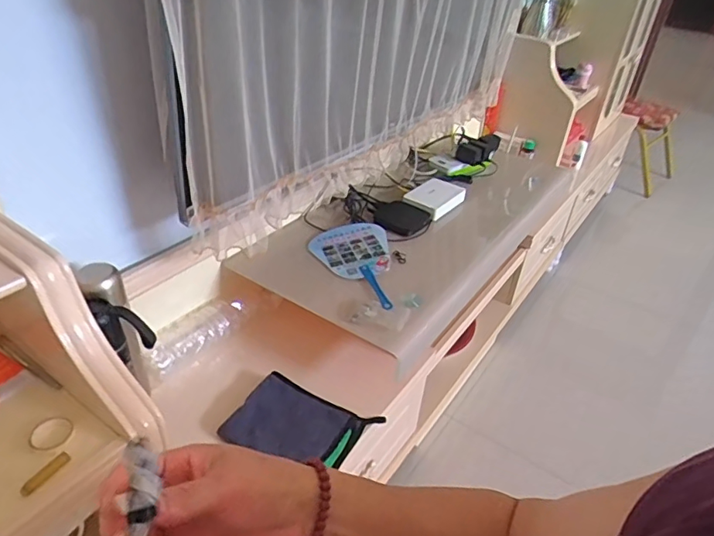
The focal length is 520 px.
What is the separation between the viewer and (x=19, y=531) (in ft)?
1.551

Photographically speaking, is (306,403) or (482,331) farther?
(482,331)

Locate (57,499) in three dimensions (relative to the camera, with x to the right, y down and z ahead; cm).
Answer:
(-28.6, 22.2, 49.7)

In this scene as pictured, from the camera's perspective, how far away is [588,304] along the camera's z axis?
1.803 m

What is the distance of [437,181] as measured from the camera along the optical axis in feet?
3.917

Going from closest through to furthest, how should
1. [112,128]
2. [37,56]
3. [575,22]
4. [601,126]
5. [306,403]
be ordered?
[37,56], [112,128], [306,403], [575,22], [601,126]

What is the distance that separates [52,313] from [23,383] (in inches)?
5.55

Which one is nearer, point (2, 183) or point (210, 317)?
point (2, 183)

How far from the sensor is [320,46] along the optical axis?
2.545 feet

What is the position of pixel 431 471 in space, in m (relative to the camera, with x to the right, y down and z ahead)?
(0.164, 0.447, 1.142)

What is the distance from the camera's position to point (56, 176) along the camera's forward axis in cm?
69.4

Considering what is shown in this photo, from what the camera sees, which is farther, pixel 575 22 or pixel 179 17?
pixel 575 22

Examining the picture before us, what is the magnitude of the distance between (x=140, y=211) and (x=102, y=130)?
16.3 centimetres

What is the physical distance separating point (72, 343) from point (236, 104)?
35.4 cm

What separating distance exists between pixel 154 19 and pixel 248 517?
0.542 meters

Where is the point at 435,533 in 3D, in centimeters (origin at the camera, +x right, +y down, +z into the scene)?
(5.3, 17.7, 34.7)

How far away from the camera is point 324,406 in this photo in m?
0.826

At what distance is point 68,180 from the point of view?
0.704m

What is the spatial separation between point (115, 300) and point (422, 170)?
0.815m

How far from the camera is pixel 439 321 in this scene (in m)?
0.934

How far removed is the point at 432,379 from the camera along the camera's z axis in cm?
127.2

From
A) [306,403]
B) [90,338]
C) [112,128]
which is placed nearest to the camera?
[90,338]

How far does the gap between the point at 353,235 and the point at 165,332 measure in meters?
0.393
